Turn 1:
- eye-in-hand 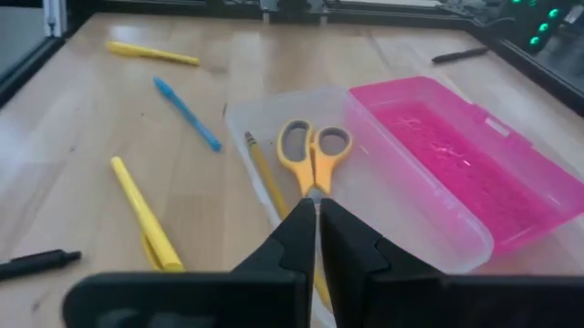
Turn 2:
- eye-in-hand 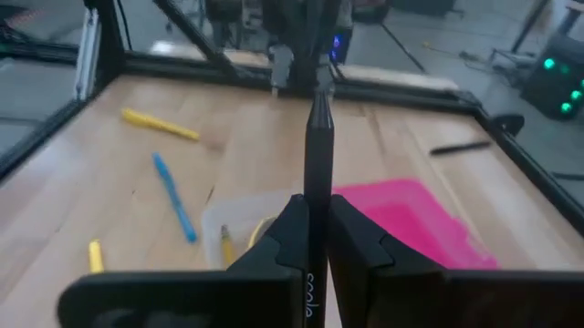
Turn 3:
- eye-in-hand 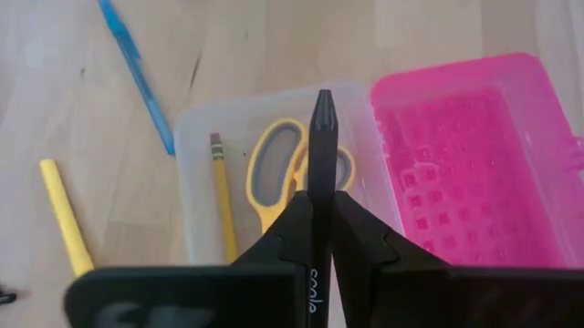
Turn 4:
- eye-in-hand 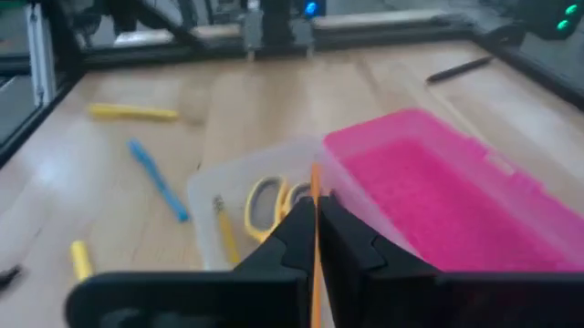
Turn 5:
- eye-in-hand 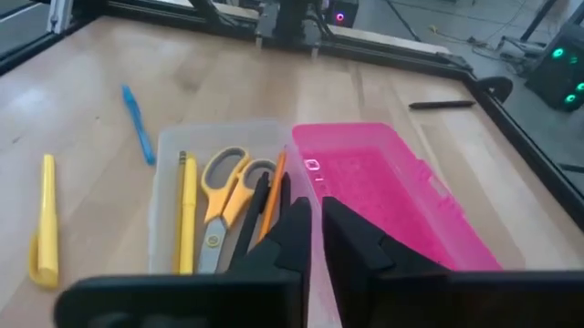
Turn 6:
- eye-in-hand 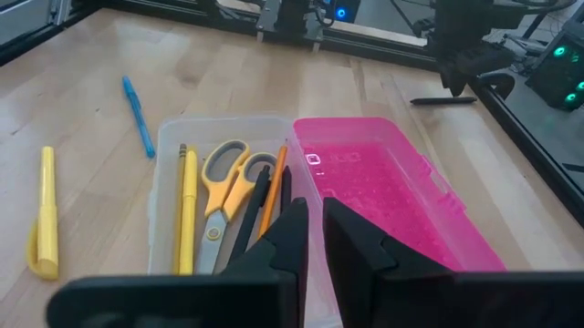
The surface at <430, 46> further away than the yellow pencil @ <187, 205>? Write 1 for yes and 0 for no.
1
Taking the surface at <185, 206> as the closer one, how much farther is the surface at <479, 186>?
Approximately 113 millimetres.
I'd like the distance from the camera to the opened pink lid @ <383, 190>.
Approximately 322 millimetres.
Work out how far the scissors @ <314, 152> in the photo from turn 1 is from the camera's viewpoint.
Approximately 286 millimetres.
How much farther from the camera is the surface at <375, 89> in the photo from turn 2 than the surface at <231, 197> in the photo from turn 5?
341 millimetres.
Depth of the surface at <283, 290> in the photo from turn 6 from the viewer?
Approximately 36 millimetres.
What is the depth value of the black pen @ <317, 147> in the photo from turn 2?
Approximately 95 millimetres.
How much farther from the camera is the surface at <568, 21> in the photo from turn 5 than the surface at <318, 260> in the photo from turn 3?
2669 millimetres.
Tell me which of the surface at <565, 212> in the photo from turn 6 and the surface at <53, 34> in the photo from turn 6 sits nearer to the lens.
The surface at <565, 212> in the photo from turn 6.
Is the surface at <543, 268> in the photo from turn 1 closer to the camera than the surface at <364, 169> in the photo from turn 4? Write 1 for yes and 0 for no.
1
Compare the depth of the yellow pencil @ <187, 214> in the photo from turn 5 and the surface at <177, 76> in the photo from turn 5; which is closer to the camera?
The yellow pencil @ <187, 214> in the photo from turn 5.
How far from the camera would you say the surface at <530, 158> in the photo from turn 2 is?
Approximately 486 millimetres.
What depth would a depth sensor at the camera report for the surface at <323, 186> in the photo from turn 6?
Approximately 312 millimetres.
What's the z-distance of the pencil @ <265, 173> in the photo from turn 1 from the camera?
Approximately 271 millimetres.
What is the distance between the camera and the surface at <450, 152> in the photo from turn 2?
Approximately 501 millimetres.
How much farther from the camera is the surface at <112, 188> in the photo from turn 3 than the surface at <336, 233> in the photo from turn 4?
135 millimetres.
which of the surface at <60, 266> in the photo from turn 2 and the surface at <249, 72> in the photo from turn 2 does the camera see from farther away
The surface at <249, 72> in the photo from turn 2.
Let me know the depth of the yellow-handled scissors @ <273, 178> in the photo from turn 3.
Approximately 217 millimetres.
